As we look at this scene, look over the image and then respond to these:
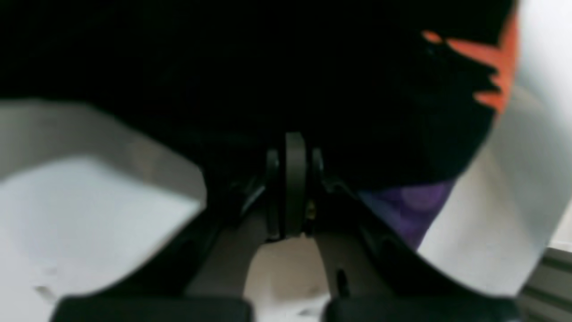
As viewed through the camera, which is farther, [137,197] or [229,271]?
[137,197]

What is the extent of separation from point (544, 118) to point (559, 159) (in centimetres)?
3.2

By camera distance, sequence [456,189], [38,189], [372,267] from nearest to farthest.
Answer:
[372,267], [38,189], [456,189]

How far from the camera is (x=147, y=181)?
10.9cm

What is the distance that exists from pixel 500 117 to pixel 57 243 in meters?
0.254

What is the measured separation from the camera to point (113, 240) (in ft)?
0.346

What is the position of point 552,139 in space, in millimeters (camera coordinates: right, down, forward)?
(183, -17, 167)

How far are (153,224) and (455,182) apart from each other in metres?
0.173

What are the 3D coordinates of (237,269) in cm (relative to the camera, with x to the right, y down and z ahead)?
(-1.7, 3.5, 7.9)

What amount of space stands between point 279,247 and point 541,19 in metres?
0.225

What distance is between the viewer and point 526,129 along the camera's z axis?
16.3cm

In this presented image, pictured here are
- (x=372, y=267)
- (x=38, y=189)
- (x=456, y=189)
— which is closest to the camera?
(x=372, y=267)

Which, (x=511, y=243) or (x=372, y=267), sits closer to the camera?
(x=372, y=267)

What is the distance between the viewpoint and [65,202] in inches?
4.00

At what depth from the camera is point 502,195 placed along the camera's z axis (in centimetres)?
16.0

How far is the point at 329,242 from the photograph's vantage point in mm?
87

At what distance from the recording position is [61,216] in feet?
0.332

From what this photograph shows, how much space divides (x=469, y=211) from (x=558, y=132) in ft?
0.300

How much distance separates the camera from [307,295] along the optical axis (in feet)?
0.404

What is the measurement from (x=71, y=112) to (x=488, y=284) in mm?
252

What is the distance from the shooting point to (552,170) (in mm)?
167

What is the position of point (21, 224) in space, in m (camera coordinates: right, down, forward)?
(-0.112, 0.025, 0.098)

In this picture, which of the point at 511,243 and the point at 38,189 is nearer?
the point at 38,189
